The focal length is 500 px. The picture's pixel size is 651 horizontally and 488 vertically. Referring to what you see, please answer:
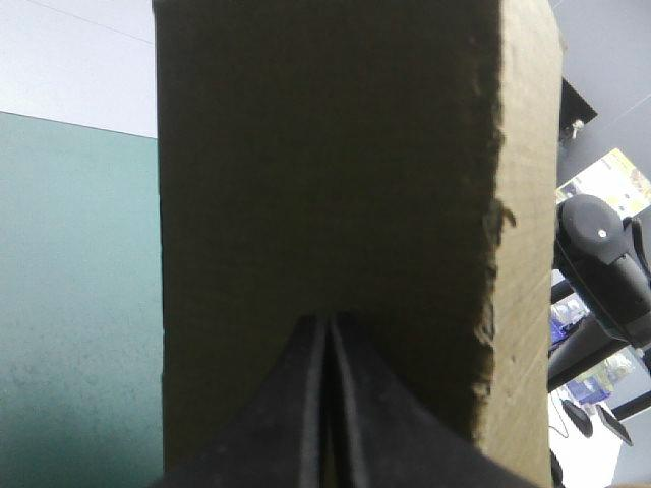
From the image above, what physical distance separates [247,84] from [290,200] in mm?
32

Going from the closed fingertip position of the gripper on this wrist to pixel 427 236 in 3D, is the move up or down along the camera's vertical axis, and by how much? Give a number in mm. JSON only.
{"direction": "up", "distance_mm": 28}

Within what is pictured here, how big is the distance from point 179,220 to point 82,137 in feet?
1.84

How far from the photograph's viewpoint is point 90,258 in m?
0.53

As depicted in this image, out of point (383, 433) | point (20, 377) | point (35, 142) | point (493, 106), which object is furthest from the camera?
point (35, 142)

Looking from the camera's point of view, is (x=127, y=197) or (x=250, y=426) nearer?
(x=250, y=426)

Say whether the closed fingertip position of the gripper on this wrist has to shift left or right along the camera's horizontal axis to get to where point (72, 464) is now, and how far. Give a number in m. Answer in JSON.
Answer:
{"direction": "left", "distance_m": 0.197}

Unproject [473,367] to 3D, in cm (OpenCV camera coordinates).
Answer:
(3.1, 3.0, 10.3)

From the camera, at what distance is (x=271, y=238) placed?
12.9cm

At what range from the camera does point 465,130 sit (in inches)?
3.95

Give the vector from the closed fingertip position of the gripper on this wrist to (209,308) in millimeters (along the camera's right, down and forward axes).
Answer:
(-34, -6, 24)

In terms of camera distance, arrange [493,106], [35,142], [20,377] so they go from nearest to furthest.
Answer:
[493,106] < [20,377] < [35,142]

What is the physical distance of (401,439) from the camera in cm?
6.9

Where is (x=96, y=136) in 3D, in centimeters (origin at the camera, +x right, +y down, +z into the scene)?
(-29.0, -10.6, 65.3)

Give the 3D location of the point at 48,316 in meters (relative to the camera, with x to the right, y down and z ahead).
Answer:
(-0.247, 0.089, 0.460)

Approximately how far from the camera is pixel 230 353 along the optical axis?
14.1cm

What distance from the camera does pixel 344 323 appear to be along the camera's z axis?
0.11m

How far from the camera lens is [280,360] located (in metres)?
0.09

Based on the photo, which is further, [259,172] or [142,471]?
[142,471]

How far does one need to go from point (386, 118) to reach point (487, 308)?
0.148ft

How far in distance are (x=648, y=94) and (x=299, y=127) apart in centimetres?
373.8

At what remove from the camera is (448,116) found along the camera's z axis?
0.10 meters

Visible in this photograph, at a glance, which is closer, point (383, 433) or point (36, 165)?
point (383, 433)

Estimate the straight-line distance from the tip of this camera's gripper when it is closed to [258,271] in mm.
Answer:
28

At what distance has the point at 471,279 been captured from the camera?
102mm

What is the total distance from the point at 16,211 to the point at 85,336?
0.15m
